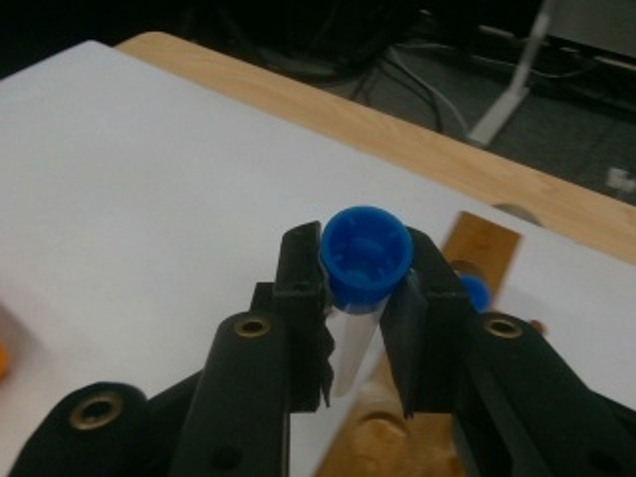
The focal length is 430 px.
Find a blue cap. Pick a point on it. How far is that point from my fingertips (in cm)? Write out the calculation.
Where the fingertips would meet: pixel (343, 263), depth: about 11.2 cm
Blue cap: pixel (366, 241), depth: about 8.9 cm
Ahead = object depth - fingertip depth = 8.9 - 11.2 = -2.3 cm
Right of the fingertips: about 0.3 cm
Down from the fingertips: about -0.6 cm
Straight-line distance = sqrt(ahead^2 + right^2 + down^2) = sqrt((-2.3)^2 + 0.3^2 + (-0.6)^2) = 2.4 cm
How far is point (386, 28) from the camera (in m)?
1.782
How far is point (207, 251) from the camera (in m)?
0.332
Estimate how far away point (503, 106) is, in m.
1.540
